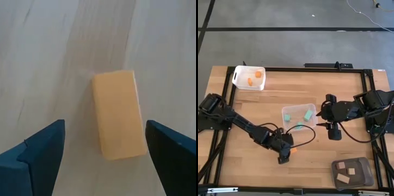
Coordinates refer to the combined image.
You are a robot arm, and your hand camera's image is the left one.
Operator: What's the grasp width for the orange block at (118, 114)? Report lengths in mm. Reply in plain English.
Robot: About 33 millimetres, judging by the image.
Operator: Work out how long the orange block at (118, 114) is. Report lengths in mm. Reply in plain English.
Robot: Roughly 64 millimetres.
